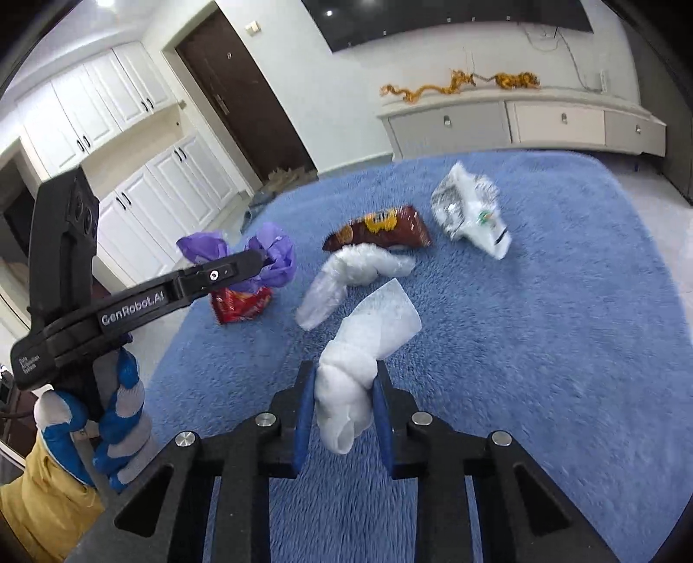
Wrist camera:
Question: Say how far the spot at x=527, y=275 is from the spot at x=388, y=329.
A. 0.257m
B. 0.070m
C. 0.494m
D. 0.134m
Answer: D

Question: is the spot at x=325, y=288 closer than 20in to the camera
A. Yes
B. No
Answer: A

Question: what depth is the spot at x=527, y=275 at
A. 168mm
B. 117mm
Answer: A

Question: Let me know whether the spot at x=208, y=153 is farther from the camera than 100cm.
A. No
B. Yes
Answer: B

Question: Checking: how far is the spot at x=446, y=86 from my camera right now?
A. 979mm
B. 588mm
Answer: A

